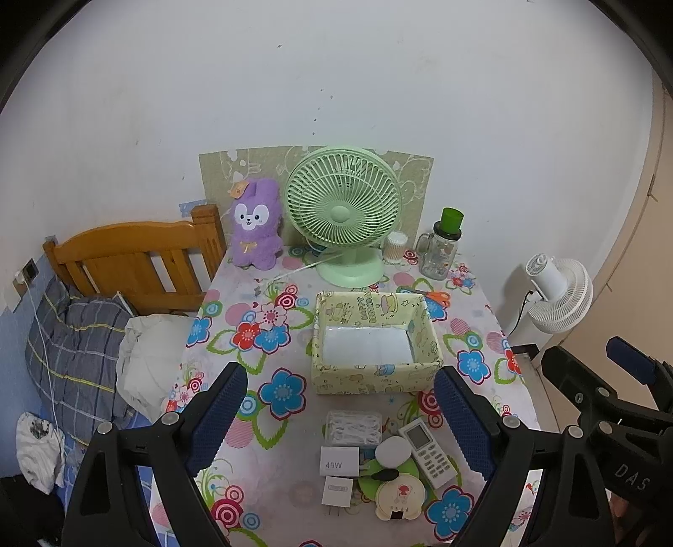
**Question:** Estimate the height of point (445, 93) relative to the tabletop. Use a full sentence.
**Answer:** Relative to the tabletop, the height of point (445, 93) is 46.6 cm.

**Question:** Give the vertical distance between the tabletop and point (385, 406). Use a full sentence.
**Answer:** Point (385, 406) is 0.0 cm above the tabletop.

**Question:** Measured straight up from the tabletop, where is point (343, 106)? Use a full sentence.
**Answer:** Relative to the tabletop, the height of point (343, 106) is 39.0 cm.

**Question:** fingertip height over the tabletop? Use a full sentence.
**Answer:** To bring its tips level with the tabletop, the hand must descend 30.1 cm.

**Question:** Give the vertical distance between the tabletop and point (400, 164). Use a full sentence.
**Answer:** Measured up from the tabletop, point (400, 164) is at 25.3 cm.

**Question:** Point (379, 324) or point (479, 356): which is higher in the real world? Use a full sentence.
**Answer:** The one that's higher is point (379, 324).

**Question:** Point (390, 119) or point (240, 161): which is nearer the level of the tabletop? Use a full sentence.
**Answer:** The one that's lower is point (240, 161).

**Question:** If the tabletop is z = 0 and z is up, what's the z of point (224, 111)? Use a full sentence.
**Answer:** Point (224, 111) is 39.4 cm above the tabletop.

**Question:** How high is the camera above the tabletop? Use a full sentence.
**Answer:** The camera is 41.7 cm above the tabletop.

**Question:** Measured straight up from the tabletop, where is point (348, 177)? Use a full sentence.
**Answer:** Relative to the tabletop, the height of point (348, 177) is 28.1 cm.

